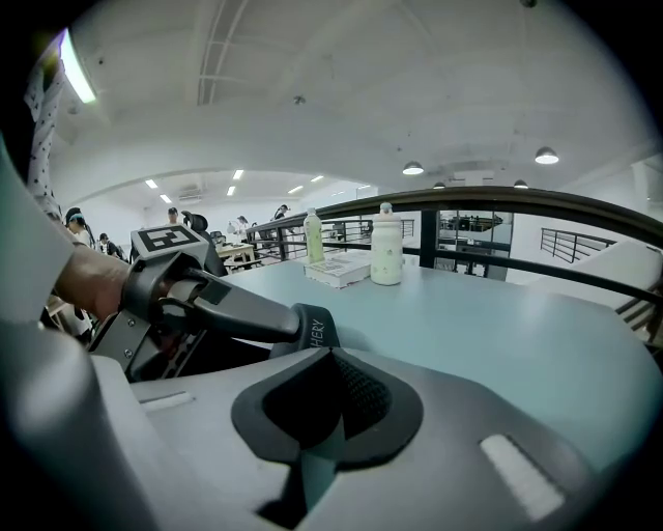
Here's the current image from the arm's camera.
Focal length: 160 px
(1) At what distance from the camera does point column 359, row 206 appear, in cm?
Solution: 74.6 centimetres
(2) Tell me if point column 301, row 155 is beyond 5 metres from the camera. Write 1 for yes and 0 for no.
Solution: 0
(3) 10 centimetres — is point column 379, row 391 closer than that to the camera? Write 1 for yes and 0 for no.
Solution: 1
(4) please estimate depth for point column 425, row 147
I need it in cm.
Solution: 332.7 centimetres
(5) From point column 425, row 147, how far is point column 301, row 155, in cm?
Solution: 339.2 centimetres
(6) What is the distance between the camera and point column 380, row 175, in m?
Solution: 4.433 metres
